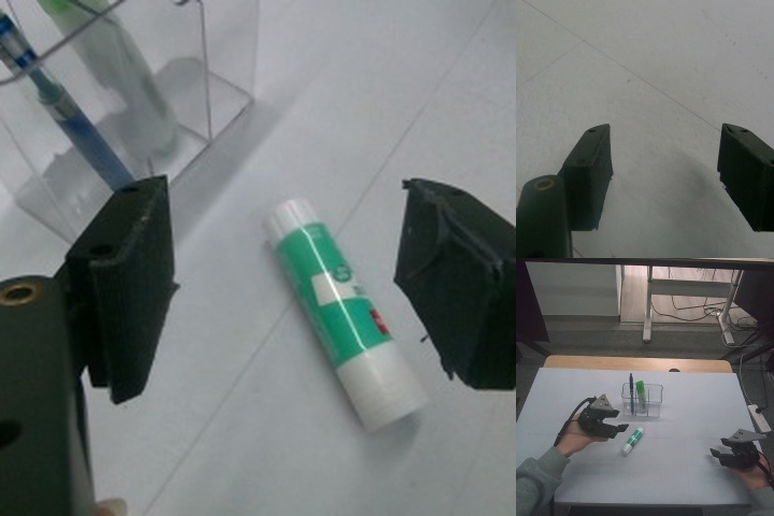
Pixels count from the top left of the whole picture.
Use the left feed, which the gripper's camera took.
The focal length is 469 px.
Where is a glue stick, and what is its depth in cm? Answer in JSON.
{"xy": [332, 308], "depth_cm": 18.0}
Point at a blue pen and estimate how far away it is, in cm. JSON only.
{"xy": [59, 106], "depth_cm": 14.1}
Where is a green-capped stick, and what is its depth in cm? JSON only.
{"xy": [110, 54], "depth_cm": 14.6}
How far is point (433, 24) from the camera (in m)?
0.29
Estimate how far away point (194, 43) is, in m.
0.18
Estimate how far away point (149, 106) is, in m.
0.18
